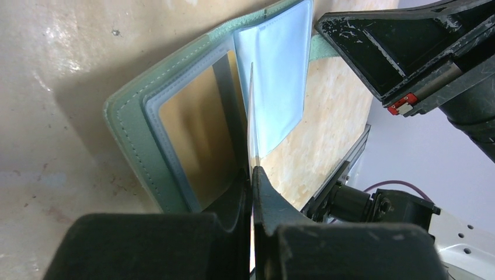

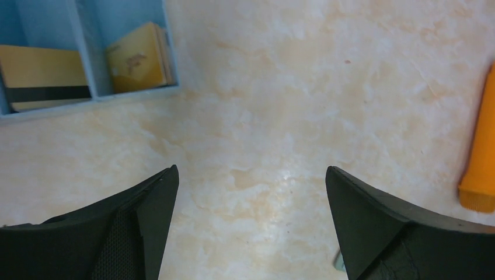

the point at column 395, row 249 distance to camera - 7.7 centimeters
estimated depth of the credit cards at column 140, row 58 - 23.7 centimeters
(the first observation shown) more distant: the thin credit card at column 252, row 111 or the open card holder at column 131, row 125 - The thin credit card
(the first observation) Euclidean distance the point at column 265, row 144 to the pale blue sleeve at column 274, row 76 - 4.9 centimeters
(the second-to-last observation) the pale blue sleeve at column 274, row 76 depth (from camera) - 16.0 centimeters
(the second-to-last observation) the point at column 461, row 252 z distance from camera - 32.8 centimeters
